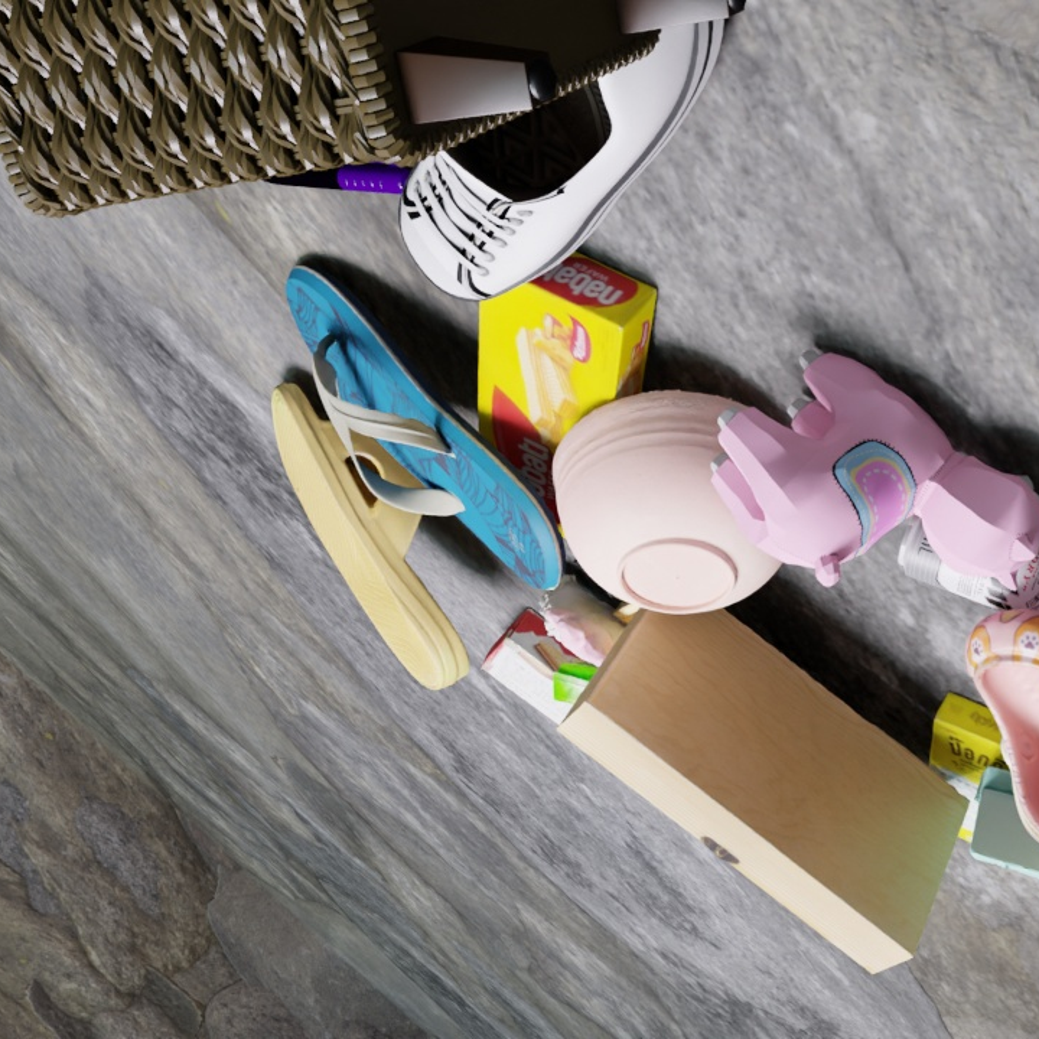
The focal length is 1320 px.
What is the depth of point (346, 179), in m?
0.78
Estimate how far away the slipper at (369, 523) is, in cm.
103.2
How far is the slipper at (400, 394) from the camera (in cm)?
84.7
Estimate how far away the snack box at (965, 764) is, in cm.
91.0
